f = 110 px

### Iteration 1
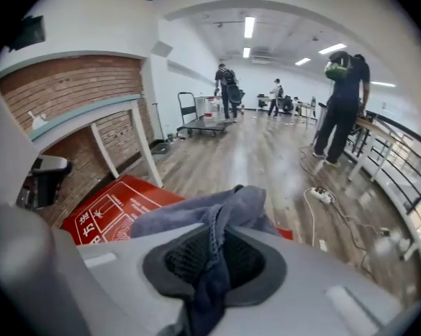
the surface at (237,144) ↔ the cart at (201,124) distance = 0.87 m.

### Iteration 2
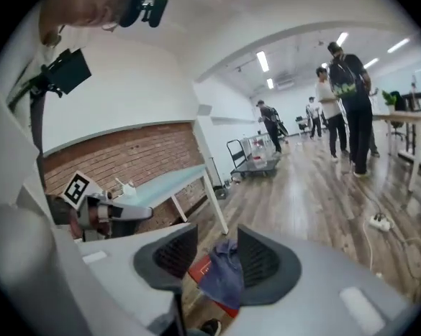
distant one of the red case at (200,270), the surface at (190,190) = The surface at (190,190).
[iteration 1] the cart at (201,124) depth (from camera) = 2.09 m.
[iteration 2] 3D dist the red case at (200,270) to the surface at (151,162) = 1.35 m.
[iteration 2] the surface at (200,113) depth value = 1.96 m.
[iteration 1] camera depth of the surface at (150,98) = 1.41 m.
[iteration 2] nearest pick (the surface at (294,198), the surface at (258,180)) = The surface at (294,198).
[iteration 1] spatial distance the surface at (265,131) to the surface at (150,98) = 2.32 m.
